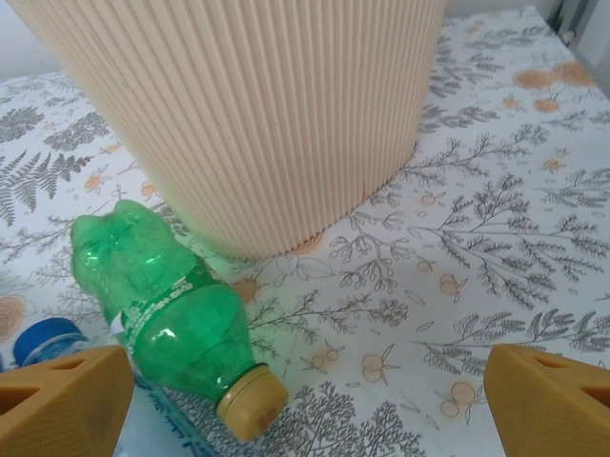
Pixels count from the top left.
In this picture, how far from the camera is the bin located at 257,114? (in centimetres)
16.6 centimeters

I'd like the distance from the camera to the blue-capped bottle located at 46,343. (in centimetres)
19.5 centimeters

How far into the scene is pixel 473,42, counting from the camera? (in centimetres)
37.9 centimeters

how far is it the blue-capped bottle located at 46,343 to the bin located at 257,114
(in centimetres)
16.2 centimeters

